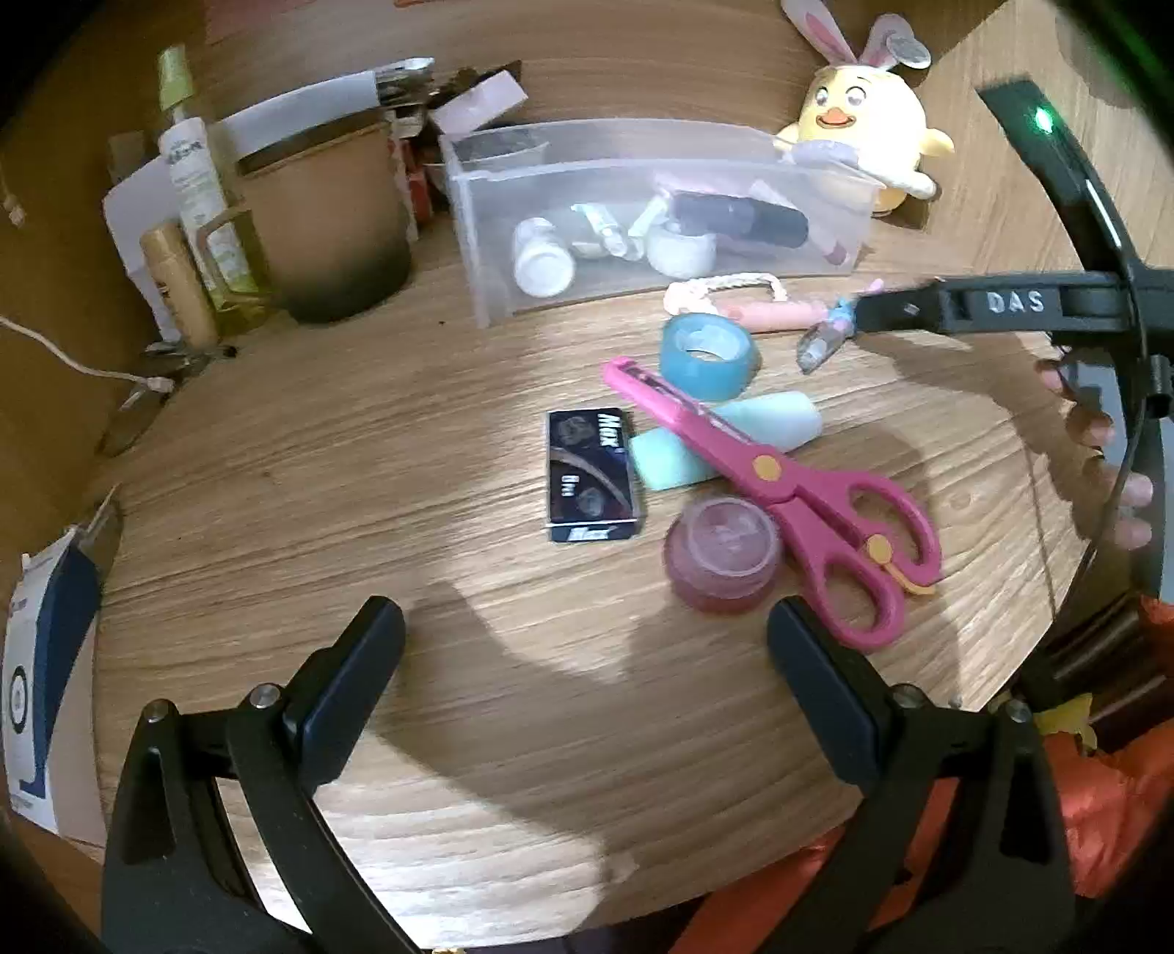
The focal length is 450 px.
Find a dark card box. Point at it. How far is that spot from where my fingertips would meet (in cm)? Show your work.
Where the fingertips would meet: at (585, 592), depth ≈ 13.1 cm
Dark card box: at (591, 478), depth ≈ 14.0 cm
Ahead = object depth − fingertip depth = 14.0 − 13.1 = 0.9 cm
Right of the fingertips ≈ 0.2 cm
Down from the fingertips ≈ -3.4 cm
Distance = √(ahead² + right² + down²) = √(0.9² + 0.2² + (-3.4)²) = 3.5 cm
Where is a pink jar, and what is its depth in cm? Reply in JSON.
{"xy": [723, 555], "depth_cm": 11.4}
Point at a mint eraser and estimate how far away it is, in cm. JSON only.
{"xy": [779, 422], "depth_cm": 14.6}
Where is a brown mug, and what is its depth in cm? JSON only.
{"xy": [323, 221], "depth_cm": 17.5}
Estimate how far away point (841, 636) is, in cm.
10.7
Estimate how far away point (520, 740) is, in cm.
10.0
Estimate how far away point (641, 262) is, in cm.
21.1
